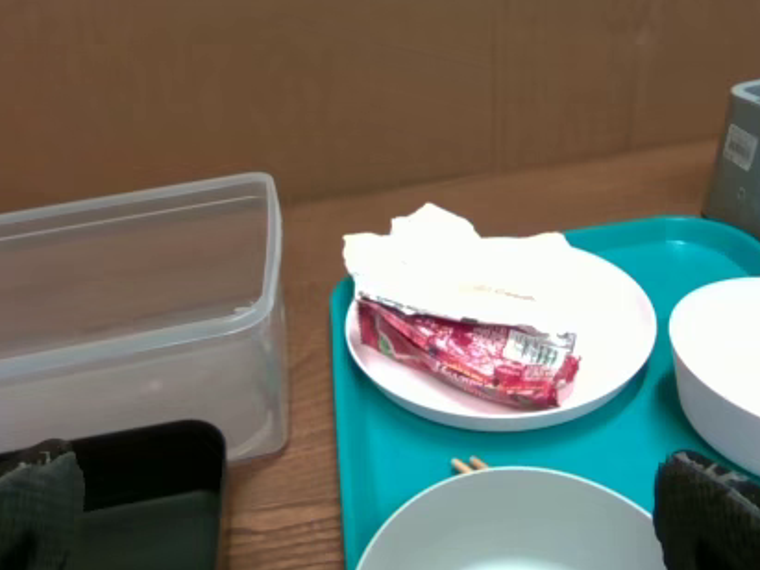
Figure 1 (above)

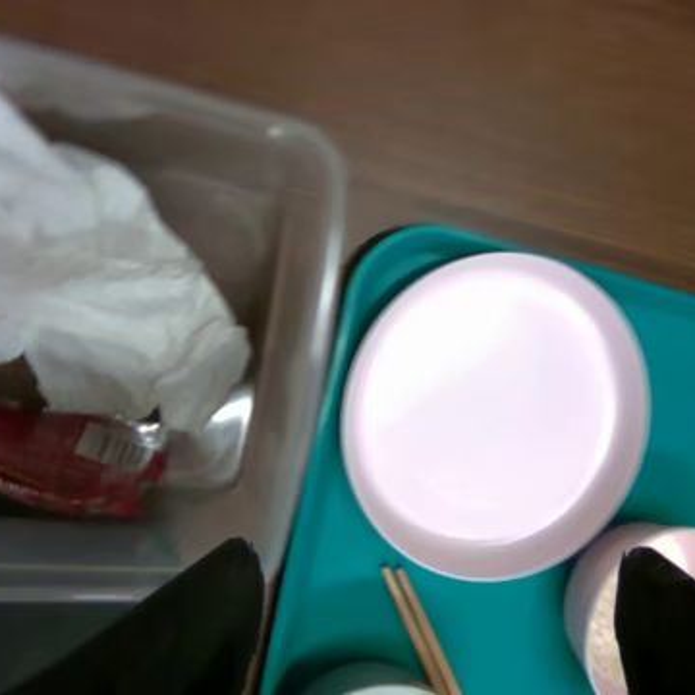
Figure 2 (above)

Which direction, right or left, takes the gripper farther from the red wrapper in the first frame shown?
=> left
